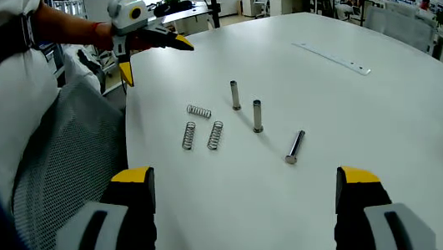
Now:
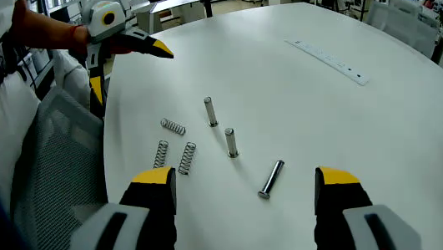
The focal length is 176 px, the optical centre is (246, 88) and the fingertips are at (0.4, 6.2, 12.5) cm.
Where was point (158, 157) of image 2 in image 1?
[186, 138]
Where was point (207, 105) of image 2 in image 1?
[232, 88]
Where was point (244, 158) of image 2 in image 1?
[267, 132]
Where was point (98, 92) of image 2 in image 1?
[128, 74]
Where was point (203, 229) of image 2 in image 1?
[234, 196]
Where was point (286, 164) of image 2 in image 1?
[306, 134]
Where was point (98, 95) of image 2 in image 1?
[128, 77]
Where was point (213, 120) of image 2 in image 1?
[237, 104]
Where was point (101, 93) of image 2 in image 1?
[131, 76]
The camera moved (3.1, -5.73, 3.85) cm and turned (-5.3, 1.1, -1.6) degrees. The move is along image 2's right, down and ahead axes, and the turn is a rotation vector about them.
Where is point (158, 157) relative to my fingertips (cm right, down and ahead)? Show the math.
Match in image 1: (186, 138)
Lens distortion: too large to triangulate
Depth ≈ 23.8 cm
Right of the camera ≈ -14.0 cm
Down from the camera ≈ 11.0 cm
From the fingertips = (right, down, depth) - fingertips = (-14.0, 11.0, 23.8) - (0.4, 6.2, 12.5) = (-14.4, 4.8, 11.3) cm
Between the fingers? no
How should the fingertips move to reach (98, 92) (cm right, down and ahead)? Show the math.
Match in image 1: (128, 74)
Lens distortion: too large to triangulate
Depth ≈ 19.5 cm
Right of the camera ≈ -22.4 cm
Down from the camera ≈ 0.6 cm
From the fingertips = (right, down, depth) - fingertips = (-22.4, 0.6, 19.5) - (0.4, 6.2, 12.5) = (-22.8, -5.6, 7.0) cm
Between the fingers? no
